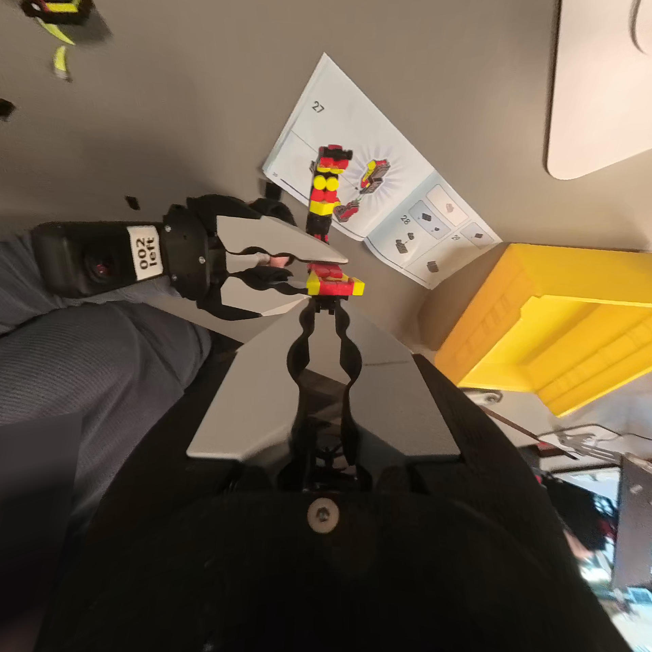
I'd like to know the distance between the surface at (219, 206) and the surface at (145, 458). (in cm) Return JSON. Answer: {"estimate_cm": 17.9}
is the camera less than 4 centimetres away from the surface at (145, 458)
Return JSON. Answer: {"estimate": false}
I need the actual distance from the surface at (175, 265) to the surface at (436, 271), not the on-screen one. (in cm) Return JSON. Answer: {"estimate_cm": 30.6}
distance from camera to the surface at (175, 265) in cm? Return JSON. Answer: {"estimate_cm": 22.9}
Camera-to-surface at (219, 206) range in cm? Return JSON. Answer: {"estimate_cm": 19.5}
